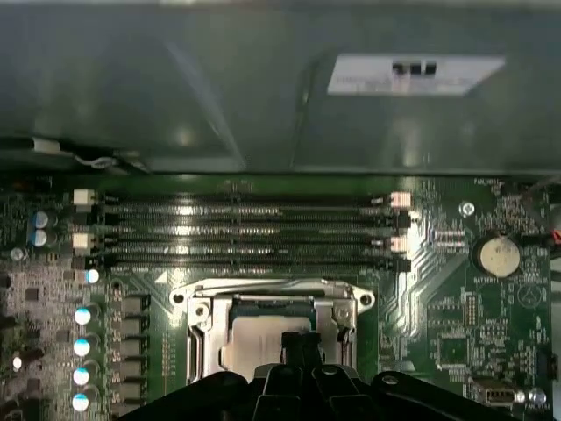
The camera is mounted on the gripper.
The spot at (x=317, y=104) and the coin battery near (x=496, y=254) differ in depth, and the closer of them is the spot at (x=317, y=104).
